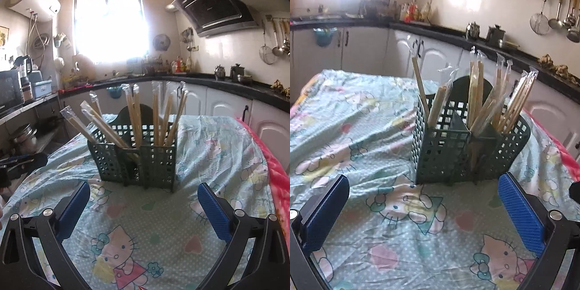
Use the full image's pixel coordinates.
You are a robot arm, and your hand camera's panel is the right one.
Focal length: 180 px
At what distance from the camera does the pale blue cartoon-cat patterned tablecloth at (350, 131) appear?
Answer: 34.2 cm
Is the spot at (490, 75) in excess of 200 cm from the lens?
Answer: no
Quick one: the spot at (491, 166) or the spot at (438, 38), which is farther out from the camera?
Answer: the spot at (438, 38)
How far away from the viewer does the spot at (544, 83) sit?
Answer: 64.3 cm
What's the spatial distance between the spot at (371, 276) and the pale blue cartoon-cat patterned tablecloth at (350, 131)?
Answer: 27.5 cm
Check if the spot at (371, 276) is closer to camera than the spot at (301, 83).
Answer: yes
